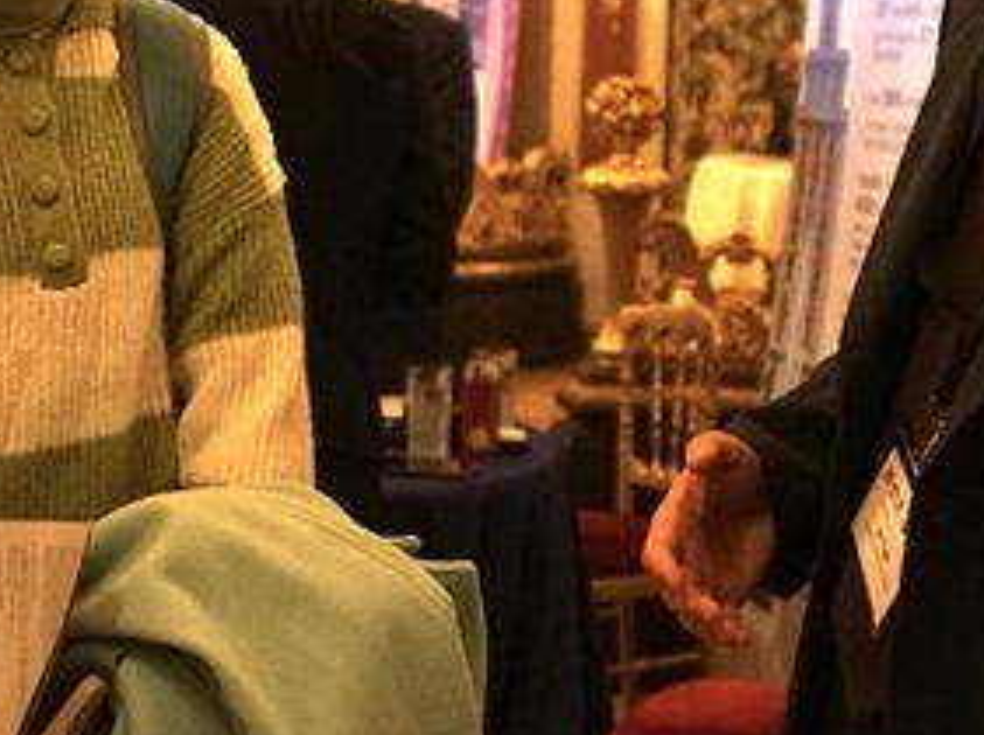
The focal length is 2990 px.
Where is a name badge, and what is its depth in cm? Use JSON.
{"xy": [884, 533], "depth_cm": 161.8}
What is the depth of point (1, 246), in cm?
184.3
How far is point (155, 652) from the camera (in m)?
1.714
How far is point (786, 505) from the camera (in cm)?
180.2
